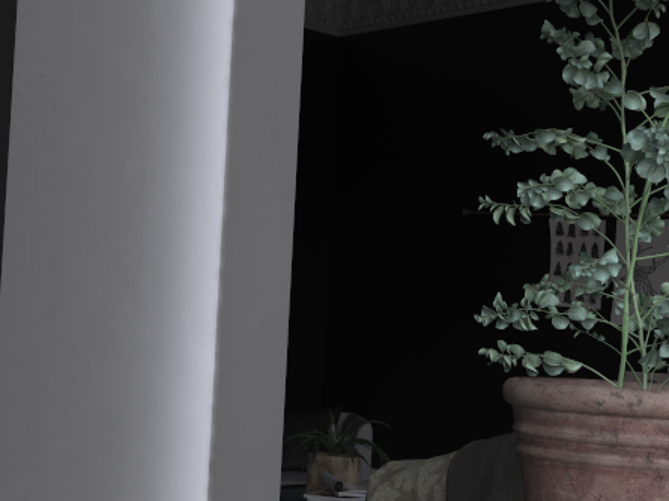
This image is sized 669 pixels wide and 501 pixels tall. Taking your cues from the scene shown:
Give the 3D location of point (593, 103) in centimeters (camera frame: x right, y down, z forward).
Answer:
(43, -25, 226)

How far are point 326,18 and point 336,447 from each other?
4.91 metres

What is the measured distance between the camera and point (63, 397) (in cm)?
99

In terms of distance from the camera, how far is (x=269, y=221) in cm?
84

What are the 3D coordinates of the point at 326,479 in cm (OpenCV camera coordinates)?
(-3, 94, 550)

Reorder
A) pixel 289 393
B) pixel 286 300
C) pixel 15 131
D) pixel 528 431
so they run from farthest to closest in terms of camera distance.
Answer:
pixel 289 393 → pixel 528 431 → pixel 15 131 → pixel 286 300

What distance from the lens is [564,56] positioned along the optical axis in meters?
1.96

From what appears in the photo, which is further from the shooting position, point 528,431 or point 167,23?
point 528,431

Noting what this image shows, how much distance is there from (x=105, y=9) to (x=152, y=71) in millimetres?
81

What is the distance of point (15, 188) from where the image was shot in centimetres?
106

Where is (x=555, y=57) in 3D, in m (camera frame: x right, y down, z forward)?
(1.43, -1.24, 8.74)

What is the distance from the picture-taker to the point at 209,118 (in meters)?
0.89

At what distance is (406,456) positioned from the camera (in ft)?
30.7

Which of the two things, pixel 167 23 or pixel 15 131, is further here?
pixel 15 131

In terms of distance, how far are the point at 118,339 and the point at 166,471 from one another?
108mm

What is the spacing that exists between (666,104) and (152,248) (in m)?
1.31

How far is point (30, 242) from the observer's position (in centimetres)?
104

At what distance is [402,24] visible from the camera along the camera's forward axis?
968cm

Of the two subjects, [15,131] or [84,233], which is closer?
[84,233]

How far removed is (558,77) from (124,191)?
26.2 ft

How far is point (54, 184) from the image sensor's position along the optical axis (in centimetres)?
102

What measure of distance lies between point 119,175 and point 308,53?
9078 millimetres

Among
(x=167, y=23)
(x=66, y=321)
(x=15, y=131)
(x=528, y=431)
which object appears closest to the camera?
(x=167, y=23)
